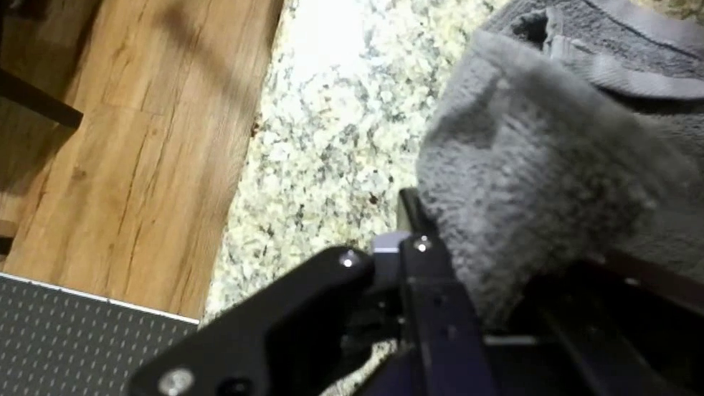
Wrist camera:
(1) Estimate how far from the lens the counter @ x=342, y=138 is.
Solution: 31.5 cm.
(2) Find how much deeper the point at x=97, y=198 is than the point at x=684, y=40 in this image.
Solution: 92.3 cm.
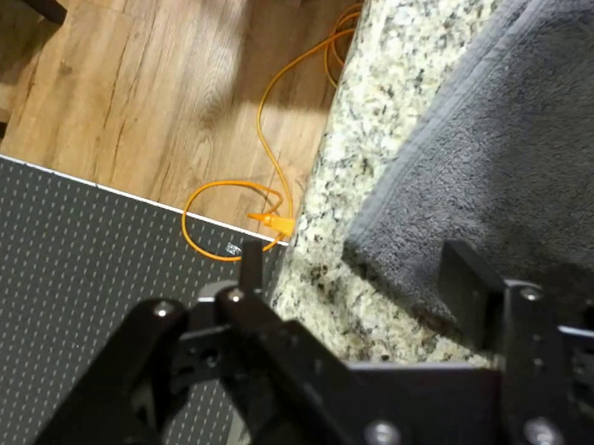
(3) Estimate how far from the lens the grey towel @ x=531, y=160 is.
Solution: 27.1 cm.
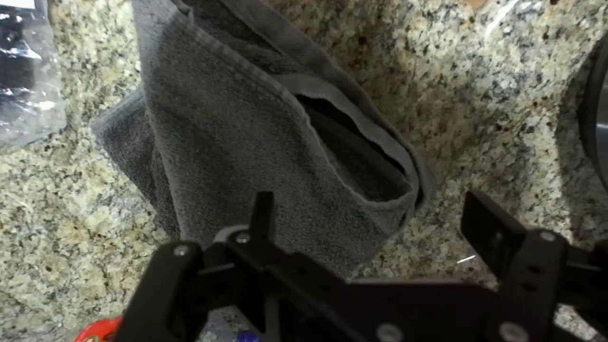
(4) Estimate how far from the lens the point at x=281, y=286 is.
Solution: 8.8 cm.
